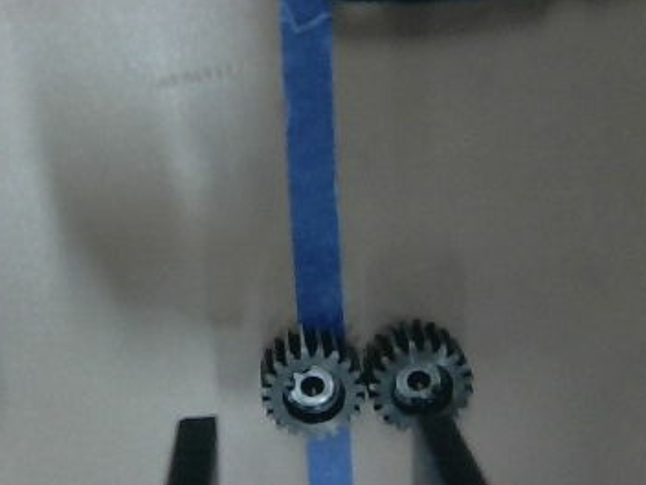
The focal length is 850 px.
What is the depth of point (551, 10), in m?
0.166
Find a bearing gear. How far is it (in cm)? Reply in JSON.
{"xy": [311, 377], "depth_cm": 18.0}
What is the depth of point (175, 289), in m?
0.182
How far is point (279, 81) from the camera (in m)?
0.170
